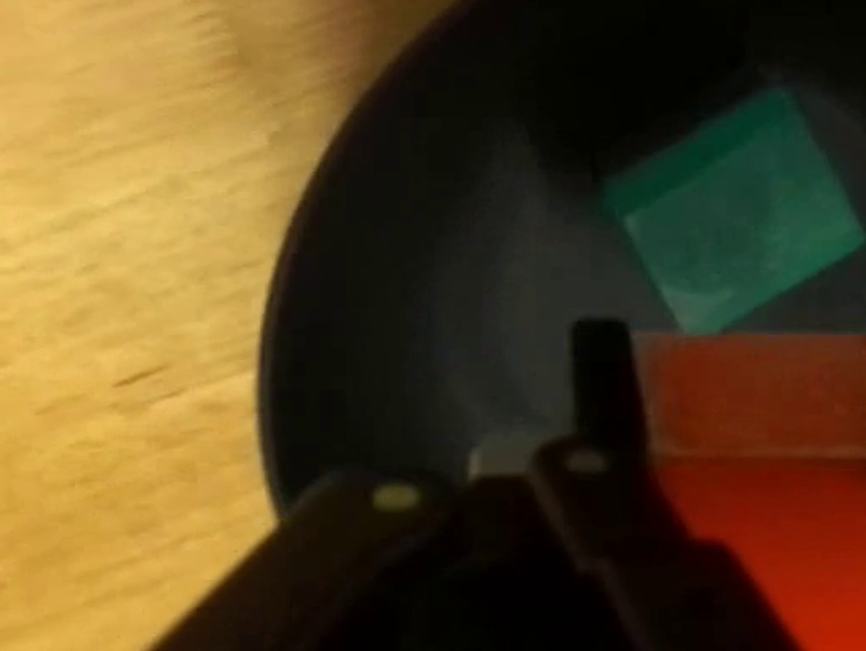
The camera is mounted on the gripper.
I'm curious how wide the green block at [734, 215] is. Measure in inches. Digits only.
1.5
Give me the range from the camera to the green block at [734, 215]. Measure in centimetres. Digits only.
22.9
